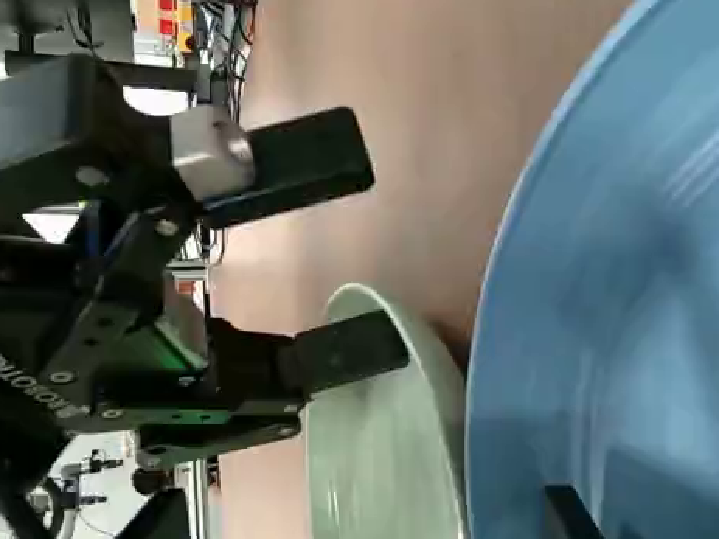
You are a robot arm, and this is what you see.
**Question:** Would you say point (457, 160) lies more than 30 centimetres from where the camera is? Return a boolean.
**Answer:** False

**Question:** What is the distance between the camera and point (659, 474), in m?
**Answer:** 0.125 metres.

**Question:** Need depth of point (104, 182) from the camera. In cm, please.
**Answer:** 14.6 centimetres.

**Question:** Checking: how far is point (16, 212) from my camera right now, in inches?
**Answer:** 5.8 inches.

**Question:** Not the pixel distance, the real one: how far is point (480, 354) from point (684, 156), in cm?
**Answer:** 6.2 centimetres.

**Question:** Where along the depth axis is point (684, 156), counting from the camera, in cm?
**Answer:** 10.6 centimetres.

